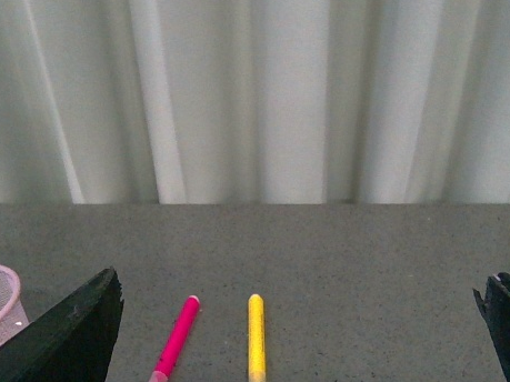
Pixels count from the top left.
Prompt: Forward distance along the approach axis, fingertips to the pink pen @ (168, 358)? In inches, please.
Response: 7.5 in.

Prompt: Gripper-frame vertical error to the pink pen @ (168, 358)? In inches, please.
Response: Down: 10.4 in.

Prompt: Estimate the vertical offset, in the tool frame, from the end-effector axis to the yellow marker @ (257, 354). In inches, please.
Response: Down: 10.3 in.

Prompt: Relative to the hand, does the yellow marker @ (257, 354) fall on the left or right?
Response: Left.

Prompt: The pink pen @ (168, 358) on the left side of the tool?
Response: Yes.

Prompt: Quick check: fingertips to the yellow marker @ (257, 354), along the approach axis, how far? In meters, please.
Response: 0.192 m.

